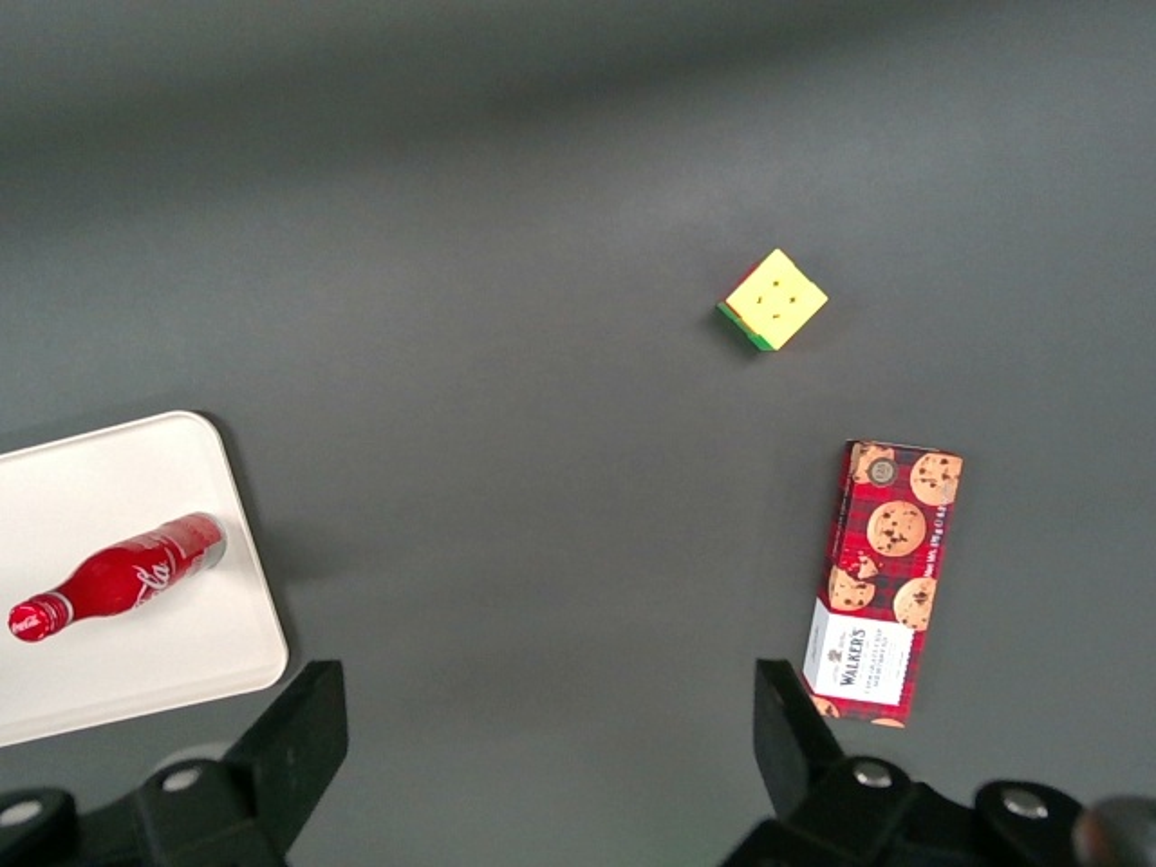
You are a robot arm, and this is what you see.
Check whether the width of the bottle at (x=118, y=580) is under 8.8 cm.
yes
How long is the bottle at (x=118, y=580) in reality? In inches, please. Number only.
7.1
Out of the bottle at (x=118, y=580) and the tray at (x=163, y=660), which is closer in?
bottle
